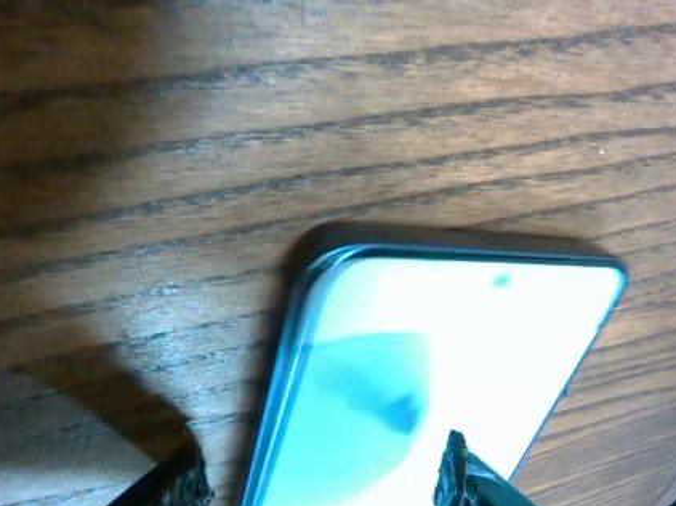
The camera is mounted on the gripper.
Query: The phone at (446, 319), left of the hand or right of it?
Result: right
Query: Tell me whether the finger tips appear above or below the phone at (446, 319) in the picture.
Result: Below
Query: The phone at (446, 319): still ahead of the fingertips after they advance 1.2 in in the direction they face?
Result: Nope
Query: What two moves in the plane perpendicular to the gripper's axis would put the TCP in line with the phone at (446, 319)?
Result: 0.9 in to the right, 1.0 in up
